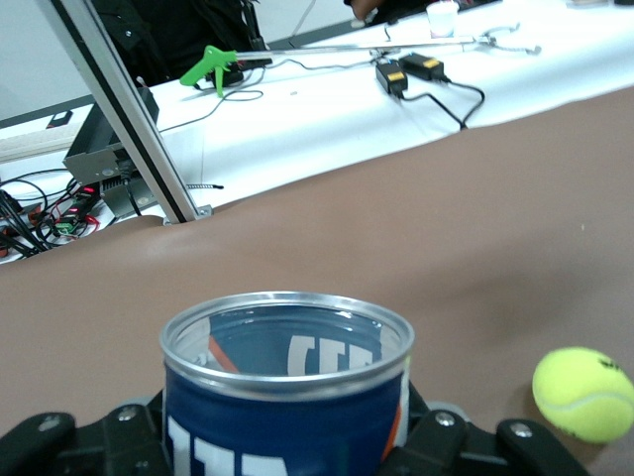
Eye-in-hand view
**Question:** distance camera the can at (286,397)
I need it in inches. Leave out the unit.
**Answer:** 3.2

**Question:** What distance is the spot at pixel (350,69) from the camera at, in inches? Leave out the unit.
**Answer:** 37.4

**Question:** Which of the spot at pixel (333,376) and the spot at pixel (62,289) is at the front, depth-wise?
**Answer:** spot at pixel (333,376)

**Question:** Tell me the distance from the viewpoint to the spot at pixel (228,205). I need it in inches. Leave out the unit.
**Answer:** 24.5

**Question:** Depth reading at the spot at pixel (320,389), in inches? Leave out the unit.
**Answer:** 3.3

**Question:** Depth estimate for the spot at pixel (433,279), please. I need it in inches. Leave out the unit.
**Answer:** 17.5

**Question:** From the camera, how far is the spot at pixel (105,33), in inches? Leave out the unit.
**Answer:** 17.0

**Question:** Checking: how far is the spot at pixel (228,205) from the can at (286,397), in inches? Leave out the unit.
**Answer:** 22.2

